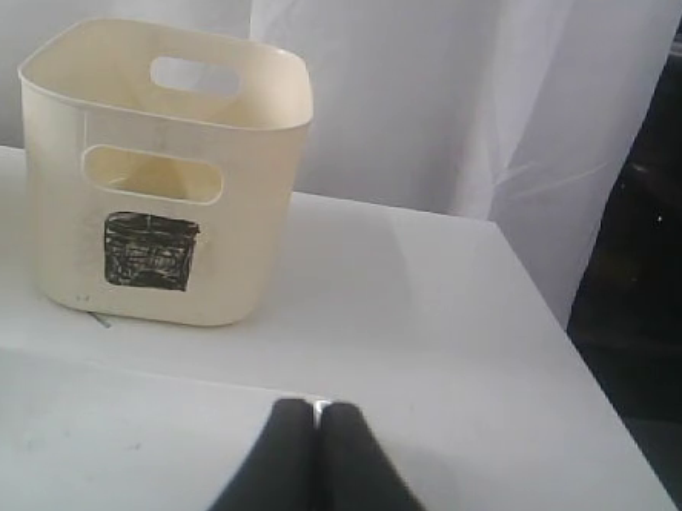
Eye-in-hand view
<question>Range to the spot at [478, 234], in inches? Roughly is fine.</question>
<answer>roughly 31 in</answer>
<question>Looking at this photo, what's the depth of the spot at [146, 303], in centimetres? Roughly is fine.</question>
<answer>roughly 50 cm</answer>
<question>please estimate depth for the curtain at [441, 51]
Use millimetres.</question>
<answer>roughly 768 mm</answer>
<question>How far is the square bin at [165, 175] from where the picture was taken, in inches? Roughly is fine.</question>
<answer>roughly 28 in</answer>
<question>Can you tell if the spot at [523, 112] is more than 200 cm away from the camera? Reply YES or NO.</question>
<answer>NO</answer>
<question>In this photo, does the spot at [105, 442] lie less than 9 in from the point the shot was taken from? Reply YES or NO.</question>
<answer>NO</answer>
